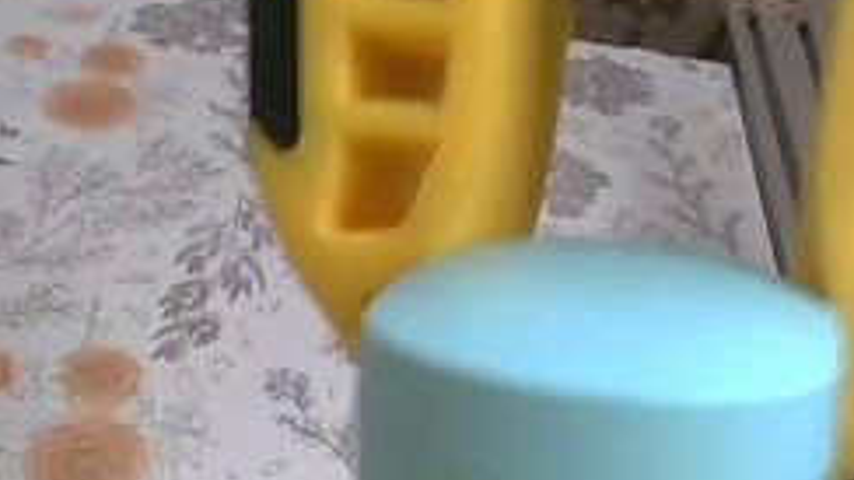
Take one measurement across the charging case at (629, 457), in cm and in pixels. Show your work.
Actual size ≈ 3.7 cm
Edges: (359, 435), (830, 475)
Size in the image = √((830 − 359)² + (475 − 435)²) = 473 px
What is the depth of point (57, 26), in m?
0.652
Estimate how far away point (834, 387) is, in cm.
10.6
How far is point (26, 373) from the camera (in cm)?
47.2
